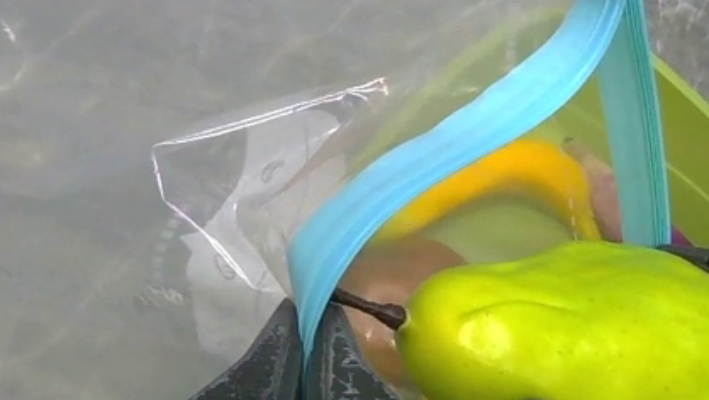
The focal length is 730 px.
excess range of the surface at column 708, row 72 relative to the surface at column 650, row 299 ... 42 centimetres
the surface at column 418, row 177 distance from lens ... 14 centimetres
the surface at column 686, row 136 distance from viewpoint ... 44 centimetres
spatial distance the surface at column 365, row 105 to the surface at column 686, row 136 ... 19 centimetres
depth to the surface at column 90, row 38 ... 40 centimetres
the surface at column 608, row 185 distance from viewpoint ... 45 centimetres
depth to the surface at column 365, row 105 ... 44 centimetres
